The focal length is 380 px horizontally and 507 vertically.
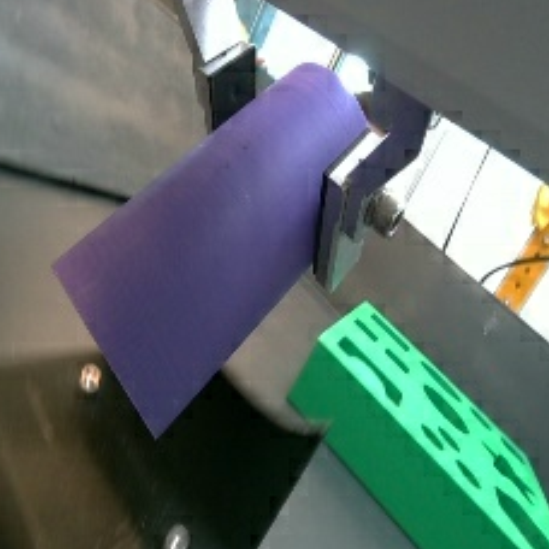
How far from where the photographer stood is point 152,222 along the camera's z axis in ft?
0.321

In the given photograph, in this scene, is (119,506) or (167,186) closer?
(167,186)

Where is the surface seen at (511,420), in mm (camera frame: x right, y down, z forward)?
(300, 139, 478)

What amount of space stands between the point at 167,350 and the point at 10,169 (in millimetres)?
287

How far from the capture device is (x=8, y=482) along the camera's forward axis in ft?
0.437

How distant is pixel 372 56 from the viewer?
71mm

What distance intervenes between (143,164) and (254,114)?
0.331 metres

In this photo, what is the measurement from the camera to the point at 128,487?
0.161 metres

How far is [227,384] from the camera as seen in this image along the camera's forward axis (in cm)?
17.3

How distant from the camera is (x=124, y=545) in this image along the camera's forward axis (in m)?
0.143

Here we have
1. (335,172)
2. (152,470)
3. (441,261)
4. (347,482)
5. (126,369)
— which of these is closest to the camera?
(126,369)

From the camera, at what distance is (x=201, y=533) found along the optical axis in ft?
0.549

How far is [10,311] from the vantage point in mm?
199

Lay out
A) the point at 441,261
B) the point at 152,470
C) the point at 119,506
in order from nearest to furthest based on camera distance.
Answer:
the point at 119,506 → the point at 152,470 → the point at 441,261

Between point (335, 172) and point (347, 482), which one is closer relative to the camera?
point (335, 172)

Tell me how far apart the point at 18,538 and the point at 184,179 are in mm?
109

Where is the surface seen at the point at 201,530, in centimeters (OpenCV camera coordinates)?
(-3.4, 8.8, 16.8)

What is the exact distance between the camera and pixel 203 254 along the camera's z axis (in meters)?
0.099

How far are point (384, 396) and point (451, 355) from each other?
269mm

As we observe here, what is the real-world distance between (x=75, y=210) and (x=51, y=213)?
0.025m

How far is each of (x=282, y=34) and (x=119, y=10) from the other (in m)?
3.175

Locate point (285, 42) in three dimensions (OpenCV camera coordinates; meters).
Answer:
(0.091, -1.502, 3.254)
